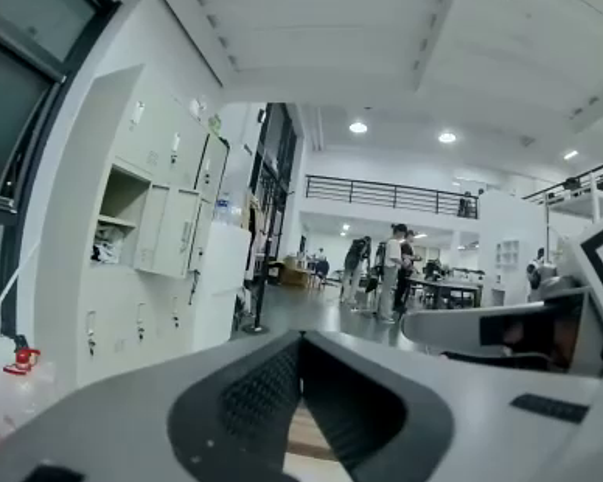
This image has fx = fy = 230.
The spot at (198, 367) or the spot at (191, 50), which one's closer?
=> the spot at (198, 367)
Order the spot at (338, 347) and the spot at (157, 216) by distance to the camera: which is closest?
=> the spot at (338, 347)
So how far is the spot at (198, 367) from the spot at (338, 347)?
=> roughly 0.054 m
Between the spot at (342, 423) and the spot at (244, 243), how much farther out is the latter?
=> roughly 1.854 m
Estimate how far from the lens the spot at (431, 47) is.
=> roughly 1.321 m
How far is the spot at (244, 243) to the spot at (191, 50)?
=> roughly 1.719 m
